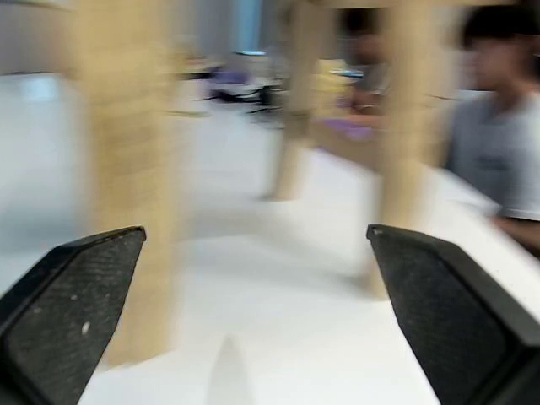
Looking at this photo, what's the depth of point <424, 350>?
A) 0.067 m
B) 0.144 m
A
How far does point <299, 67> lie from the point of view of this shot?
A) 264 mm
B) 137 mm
A
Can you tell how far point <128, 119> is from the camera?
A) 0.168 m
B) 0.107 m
B
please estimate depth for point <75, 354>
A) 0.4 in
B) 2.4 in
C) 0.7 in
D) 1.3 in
B
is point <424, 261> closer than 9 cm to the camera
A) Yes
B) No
A
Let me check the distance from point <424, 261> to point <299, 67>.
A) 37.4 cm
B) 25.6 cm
B
